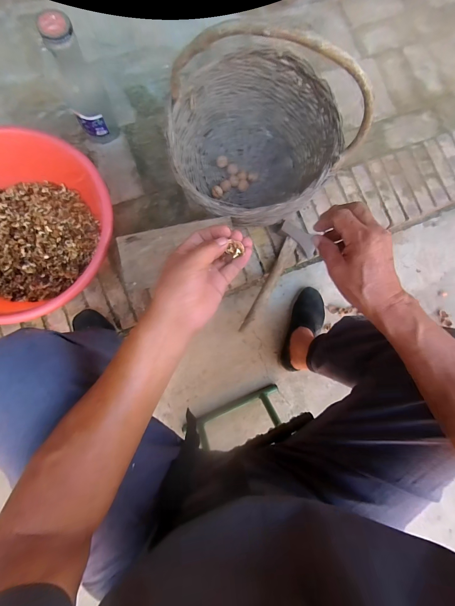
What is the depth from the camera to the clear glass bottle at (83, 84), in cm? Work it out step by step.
Opposite edges: (43, 11), (109, 142)
Real span across the line of sight ≈ 36.7 cm
Apparent span = sqrt((109 - 43)^2 + (142 - 11)^2) = 147 px
Focal length ≈ 270 px
Distance from the camera = focal length * real span / apparent span = 270 * 36.7 / 147 = 67.4 cm
